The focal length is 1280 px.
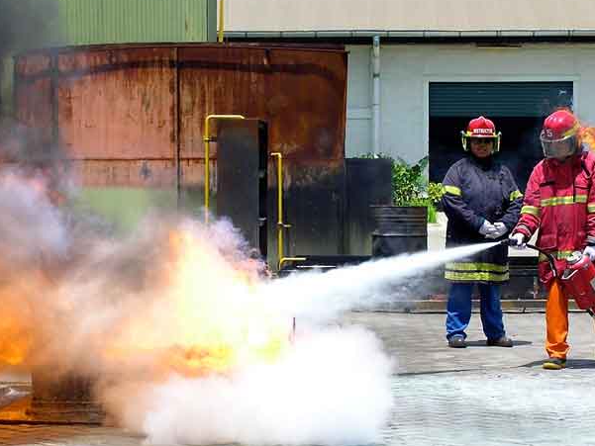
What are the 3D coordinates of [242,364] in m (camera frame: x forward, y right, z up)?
(7.96, -0.34, -0.88)

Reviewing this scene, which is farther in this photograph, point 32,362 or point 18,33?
point 18,33

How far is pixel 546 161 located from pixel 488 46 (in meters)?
25.8

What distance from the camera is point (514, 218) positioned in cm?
1137

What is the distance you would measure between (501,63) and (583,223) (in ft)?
85.5

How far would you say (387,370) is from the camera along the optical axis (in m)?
8.77

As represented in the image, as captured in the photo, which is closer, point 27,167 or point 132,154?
point 27,167

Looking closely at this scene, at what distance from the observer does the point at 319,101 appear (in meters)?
16.4

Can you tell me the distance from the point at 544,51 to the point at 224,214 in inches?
1112

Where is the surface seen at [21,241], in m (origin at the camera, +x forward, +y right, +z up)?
(8.28, -1.79, -0.12)

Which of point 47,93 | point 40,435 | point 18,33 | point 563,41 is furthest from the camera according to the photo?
point 563,41

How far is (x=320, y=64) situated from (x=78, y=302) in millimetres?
8971

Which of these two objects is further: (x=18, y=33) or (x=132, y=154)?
(x=132, y=154)

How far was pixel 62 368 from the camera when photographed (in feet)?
26.4

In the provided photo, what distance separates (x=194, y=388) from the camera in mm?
7759

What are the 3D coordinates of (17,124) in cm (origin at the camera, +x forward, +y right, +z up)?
(968, -212, 75)

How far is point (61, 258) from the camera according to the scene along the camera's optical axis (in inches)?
318

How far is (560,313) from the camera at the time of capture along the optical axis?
33.8ft

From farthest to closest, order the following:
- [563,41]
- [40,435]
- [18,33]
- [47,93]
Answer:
[563,41], [47,93], [18,33], [40,435]

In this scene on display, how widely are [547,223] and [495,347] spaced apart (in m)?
1.48

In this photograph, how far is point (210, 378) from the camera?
788cm

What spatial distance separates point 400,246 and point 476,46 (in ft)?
71.1

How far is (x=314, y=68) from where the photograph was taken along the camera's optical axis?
16.5 metres
